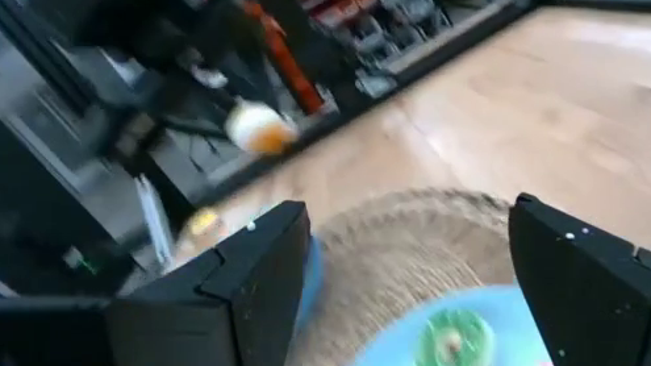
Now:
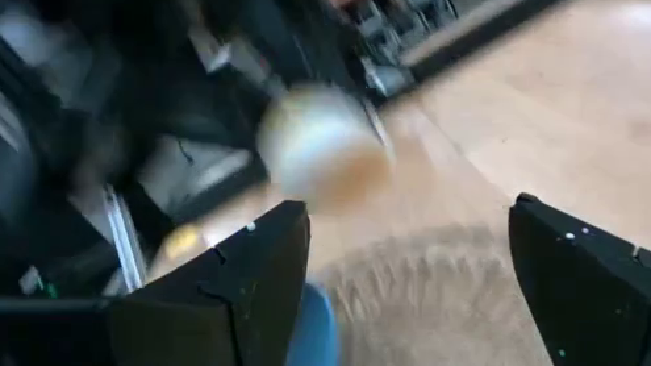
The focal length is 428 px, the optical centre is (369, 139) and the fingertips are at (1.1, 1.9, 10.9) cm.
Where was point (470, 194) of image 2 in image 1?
[429, 169]
